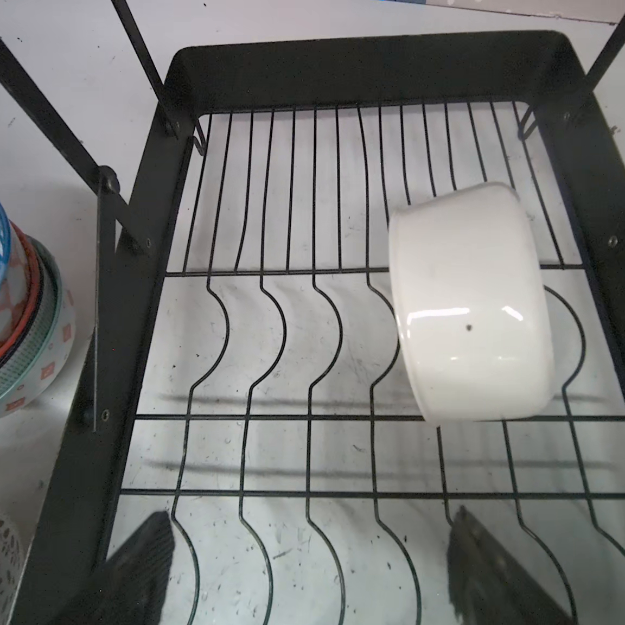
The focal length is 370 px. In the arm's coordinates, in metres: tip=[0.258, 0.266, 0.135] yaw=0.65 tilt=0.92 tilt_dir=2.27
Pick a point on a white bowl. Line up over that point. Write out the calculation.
White bowl: at (473, 324)
Going straight down, the gripper lands at: (321, 518)
Error right in the picture: about 0.061 m
Error up in the picture: about 0.063 m
Picture right, in the arm's axes = (cos(yaw), sin(yaw)) = (cos(0.65), sin(0.65)) = (0.796, 0.605)
Picture up, in the arm's axes = (-sin(yaw), cos(yaw)) = (-0.605, 0.796)
Move = error right * picture right + error up * picture up = 0.061 * (0.796, 0.605) + 0.063 * (-0.605, 0.796) = (0.010, 0.087) m
Goal = tip + move = (0.258, 0.266) + (0.010, 0.087) = (0.268, 0.353) m
Distance to move = sqrt(0.010^2 + 0.087^2) = 0.088 m
Lined up to begin with (within 0.02 m)? 0.088 >= 0.02, so no
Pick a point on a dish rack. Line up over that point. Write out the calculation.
Dish rack: at (270, 437)
Going straight down, the gripper lands at: (321, 518)
Error right in the picture: about -0.030 m
Error up in the picture: about 0.040 m
Picture right, in the arm's axes = (cos(yaw), sin(yaw)) = (cos(0.65), sin(0.65)) = (0.796, 0.605)
Picture up, in the arm's axes = (-sin(yaw), cos(yaw)) = (-0.605, 0.796)
Move = error right * picture right + error up * picture up = -0.030 * (0.796, 0.605) + 0.040 * (-0.605, 0.796) = (-0.048, 0.014) m
Goal = tip + move = (0.258, 0.266) + (-0.048, 0.014) = (0.210, 0.280) m
Distance to move = sqrt((-0.048)^2 + 0.014^2) = 0.050 m
Lined up to begin with (within 0.02 m)? 0.050 >= 0.02, so no
